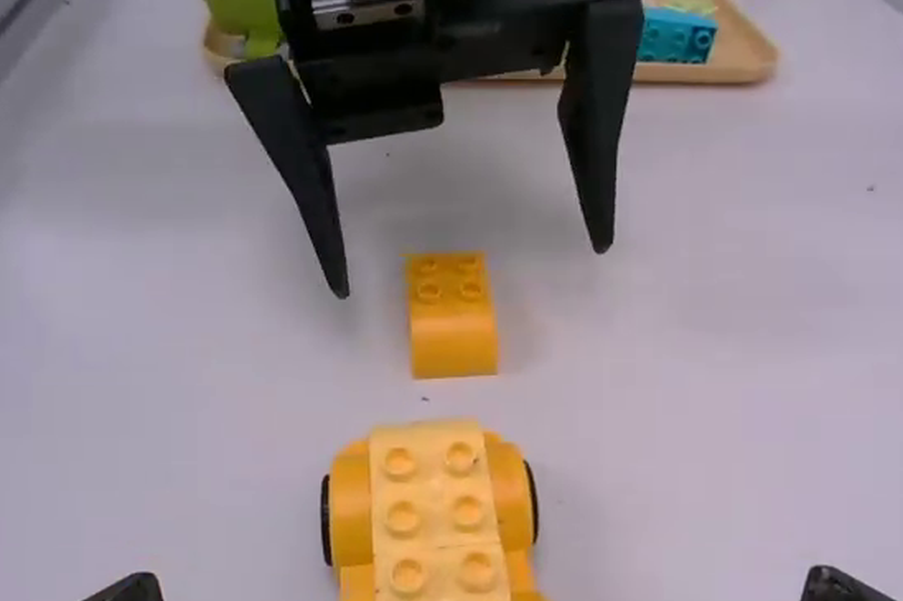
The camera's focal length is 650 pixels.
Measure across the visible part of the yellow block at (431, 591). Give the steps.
Actual size ≈ 3.1 cm
Edge pixels: (376, 594), (509, 588)
Size in the image = √((509 − 376)² + (594 − 588)²) = 133 px
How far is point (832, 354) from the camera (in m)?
0.27
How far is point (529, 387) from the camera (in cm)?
24.4
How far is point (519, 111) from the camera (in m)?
0.38
